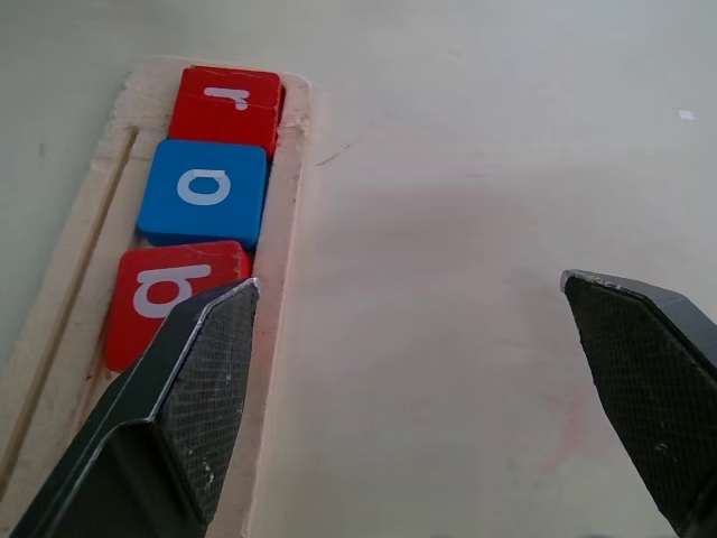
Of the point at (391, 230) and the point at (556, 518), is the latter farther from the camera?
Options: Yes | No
No
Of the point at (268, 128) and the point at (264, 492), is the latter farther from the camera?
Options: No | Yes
No
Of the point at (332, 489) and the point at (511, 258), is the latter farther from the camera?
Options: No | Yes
Yes
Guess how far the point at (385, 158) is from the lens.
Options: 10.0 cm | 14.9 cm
14.9 cm
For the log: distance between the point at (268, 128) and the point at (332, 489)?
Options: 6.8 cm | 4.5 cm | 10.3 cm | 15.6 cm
10.3 cm
